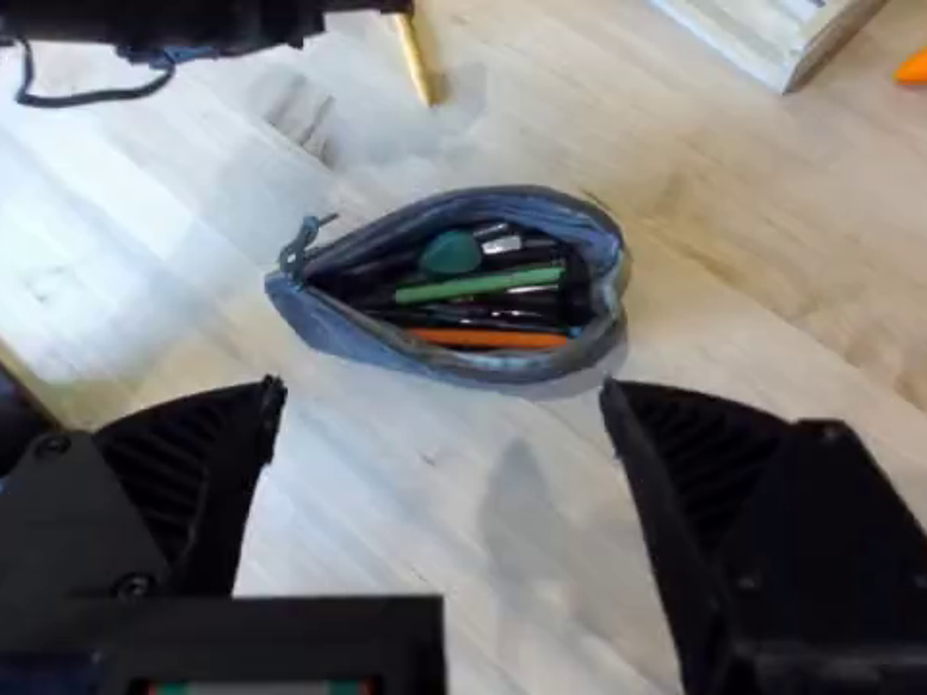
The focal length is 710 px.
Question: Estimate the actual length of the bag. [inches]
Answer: roughly 8.9 inches

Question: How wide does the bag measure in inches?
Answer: roughly 4.3 inches

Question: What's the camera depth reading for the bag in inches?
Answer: roughly 17.9 inches

